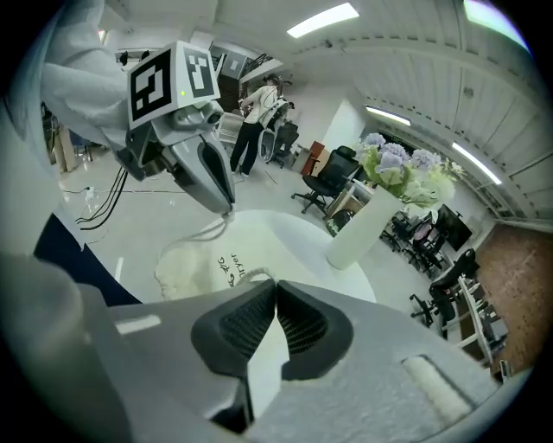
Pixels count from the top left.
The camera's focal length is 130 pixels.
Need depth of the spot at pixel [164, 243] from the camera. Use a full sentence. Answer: The distance between the lens and the spot at pixel [164, 243] is 0.79 metres.
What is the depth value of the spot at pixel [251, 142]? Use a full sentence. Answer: The scene depth at the spot at pixel [251, 142] is 1.74 metres.
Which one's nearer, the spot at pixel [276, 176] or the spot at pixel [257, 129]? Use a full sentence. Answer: From the camera's viewpoint, the closer of the spot at pixel [276, 176] and the spot at pixel [257, 129] is the spot at pixel [257, 129].
